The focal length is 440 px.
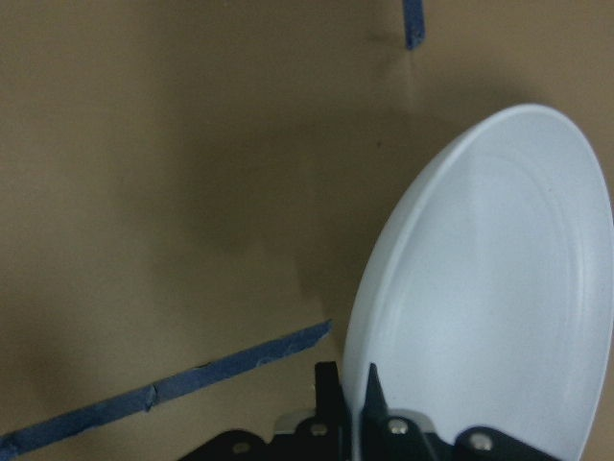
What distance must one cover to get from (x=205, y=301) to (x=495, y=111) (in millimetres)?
158

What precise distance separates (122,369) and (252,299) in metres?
0.06

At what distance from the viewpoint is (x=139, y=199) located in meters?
0.16

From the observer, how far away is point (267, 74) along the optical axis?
0.17m

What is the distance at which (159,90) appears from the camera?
15.6cm

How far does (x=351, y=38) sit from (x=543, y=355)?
17.5 cm

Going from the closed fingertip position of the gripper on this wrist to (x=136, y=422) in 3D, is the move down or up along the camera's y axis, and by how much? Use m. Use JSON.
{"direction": "down", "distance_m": 0.019}

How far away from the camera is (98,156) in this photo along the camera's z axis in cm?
15.3

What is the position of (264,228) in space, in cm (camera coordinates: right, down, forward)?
(-1.8, -0.2, 18.1)

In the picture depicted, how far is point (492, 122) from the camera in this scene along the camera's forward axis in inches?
6.57

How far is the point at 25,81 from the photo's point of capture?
0.14m

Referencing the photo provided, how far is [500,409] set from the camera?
8.48 inches

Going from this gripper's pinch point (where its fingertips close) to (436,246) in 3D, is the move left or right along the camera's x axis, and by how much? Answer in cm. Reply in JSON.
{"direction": "right", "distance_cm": 4.0}

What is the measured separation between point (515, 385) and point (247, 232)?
0.499 ft

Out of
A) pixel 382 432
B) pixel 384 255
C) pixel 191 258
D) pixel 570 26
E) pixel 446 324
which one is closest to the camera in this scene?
pixel 382 432

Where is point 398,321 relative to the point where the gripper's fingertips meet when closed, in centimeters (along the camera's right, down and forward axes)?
(2.4, -2.1, 2.1)

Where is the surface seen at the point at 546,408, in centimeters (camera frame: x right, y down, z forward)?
(11.7, 8.7, 22.0)

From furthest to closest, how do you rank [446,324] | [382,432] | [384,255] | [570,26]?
[570,26] > [446,324] > [384,255] > [382,432]

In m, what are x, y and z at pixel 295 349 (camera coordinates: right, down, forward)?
(-0.006, 0.052, 0.198)

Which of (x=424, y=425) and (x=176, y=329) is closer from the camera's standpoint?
(x=424, y=425)

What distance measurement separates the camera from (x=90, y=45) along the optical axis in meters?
0.14

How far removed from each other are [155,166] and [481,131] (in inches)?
4.73

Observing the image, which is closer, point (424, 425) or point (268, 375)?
point (424, 425)

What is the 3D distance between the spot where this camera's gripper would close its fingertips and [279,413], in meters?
0.06

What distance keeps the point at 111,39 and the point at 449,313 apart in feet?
0.55

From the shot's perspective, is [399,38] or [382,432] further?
[399,38]

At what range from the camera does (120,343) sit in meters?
0.17
